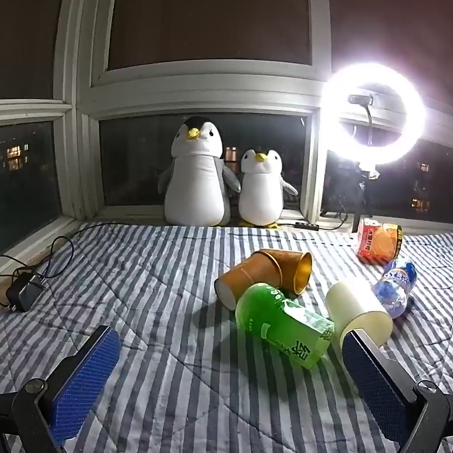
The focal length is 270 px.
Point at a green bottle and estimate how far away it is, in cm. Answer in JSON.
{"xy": [292, 328], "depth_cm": 29.5}
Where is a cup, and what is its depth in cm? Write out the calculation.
Position in the image: (260, 267)
Endpoints: (217, 294), (278, 264)
Size in the image = sqrt((278 - 217)**2 + (294 - 264)**2) = 68 px
Actual size ~ 10.4 cm
Depth = focal length * actual size / size in the image = 270 * 10.4 / 68 = 41.3 cm
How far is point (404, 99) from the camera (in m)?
0.48
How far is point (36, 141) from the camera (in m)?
0.58
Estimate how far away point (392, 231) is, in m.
0.52
